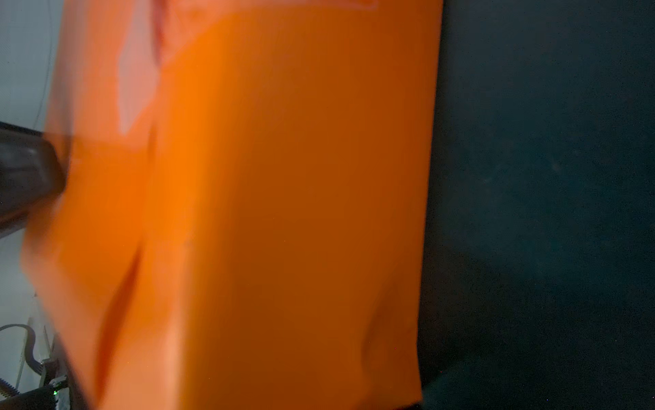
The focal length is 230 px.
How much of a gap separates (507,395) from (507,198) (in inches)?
2.18

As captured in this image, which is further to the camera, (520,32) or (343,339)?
(520,32)

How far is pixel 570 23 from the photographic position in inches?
2.79

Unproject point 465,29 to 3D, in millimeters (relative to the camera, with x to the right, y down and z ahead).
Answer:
(49, -59, 86)

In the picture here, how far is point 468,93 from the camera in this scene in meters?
0.083

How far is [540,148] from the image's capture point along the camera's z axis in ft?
0.233

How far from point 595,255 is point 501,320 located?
3.0 cm

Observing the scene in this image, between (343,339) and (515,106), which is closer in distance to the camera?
(343,339)

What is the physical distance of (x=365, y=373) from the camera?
0.055 meters

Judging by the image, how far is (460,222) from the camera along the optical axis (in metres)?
0.080

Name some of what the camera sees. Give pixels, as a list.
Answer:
- paper (265, 213)

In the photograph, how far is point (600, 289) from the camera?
0.201 feet

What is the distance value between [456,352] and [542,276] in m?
0.035

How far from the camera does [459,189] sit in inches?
3.20

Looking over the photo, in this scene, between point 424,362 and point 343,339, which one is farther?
point 424,362

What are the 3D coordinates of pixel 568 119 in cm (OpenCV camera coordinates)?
(7.0, -2.2, 6.9)

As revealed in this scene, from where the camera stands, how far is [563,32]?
72 millimetres

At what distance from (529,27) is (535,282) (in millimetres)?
77
